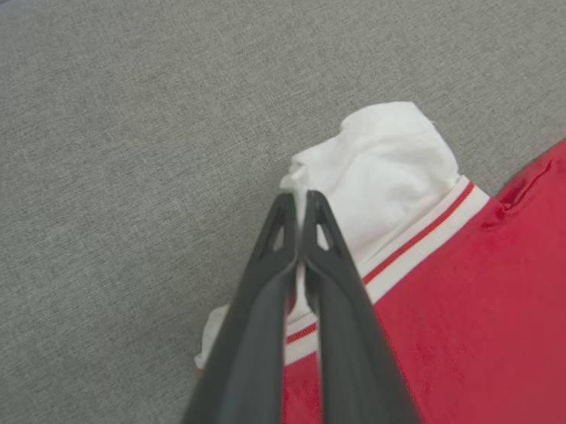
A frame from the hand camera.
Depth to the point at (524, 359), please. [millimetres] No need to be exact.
Depth: 192 millimetres.

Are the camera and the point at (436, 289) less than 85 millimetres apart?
No.

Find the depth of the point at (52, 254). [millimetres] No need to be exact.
179 millimetres or so.

